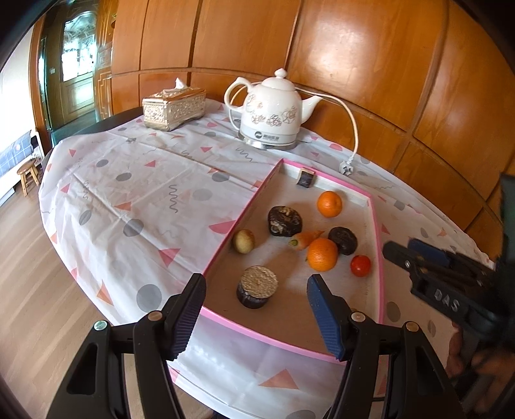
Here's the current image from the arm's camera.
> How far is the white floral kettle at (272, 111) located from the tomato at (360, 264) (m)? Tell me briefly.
Looks like 0.346 metres.
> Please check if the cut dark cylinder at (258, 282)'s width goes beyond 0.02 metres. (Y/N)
Y
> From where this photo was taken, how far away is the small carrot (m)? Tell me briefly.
Close to 0.227 metres.
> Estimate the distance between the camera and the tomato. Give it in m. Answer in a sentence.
The camera is 0.216 metres from the tomato.
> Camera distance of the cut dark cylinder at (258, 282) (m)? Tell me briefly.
0.174 metres.
